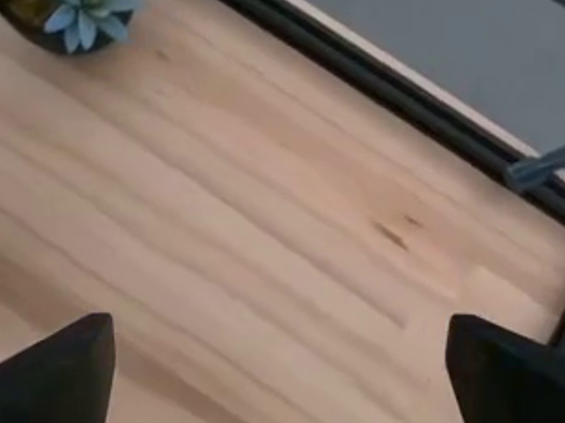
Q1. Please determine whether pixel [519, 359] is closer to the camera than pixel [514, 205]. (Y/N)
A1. Y

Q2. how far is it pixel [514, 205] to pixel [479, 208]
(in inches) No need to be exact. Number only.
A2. 1

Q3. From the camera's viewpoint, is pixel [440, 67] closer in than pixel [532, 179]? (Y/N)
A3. N

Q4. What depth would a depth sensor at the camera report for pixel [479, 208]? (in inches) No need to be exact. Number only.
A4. 18

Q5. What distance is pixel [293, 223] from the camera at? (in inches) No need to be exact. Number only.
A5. 17

